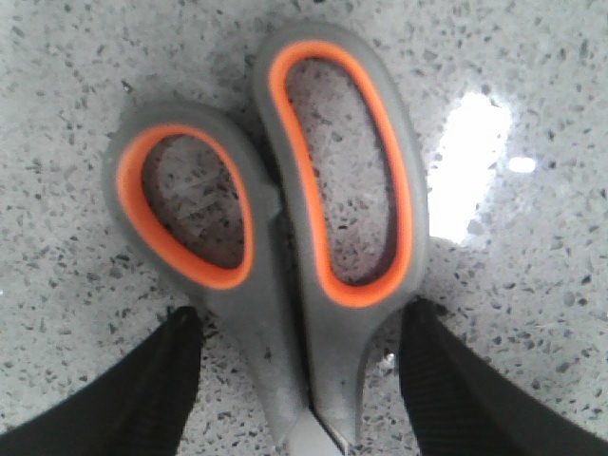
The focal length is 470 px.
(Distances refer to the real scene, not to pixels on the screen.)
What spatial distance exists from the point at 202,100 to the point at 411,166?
5.5 cm

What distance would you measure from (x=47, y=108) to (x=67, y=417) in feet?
0.28

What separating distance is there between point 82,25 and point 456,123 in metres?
0.10

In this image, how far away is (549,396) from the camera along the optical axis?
0.12 meters

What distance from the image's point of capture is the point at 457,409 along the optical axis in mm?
83

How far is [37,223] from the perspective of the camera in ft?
0.42

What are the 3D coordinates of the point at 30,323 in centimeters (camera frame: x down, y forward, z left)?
(3.2, 13.3, 7.7)

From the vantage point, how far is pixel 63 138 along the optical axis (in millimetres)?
124

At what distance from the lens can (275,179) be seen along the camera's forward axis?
4.69 inches

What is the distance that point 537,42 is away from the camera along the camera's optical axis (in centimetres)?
11.0

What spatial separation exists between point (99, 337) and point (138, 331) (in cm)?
1.2

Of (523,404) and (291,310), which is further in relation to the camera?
(291,310)

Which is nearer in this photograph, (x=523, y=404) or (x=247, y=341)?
(x=523, y=404)

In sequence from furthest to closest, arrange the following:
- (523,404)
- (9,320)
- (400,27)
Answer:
(9,320) > (400,27) > (523,404)

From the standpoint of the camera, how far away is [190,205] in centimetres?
12.3

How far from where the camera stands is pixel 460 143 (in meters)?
0.12

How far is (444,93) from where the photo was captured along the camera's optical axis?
0.11 meters

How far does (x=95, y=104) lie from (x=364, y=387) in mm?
103

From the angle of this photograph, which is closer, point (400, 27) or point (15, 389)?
point (400, 27)

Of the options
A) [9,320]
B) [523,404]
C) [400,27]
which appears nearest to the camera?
[523,404]

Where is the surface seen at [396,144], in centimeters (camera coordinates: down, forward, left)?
(-1.5, 11.0, -2.2)

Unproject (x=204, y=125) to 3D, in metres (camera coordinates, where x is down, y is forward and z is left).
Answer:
(-0.020, 0.112, 0.024)

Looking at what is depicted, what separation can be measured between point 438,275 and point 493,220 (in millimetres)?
19
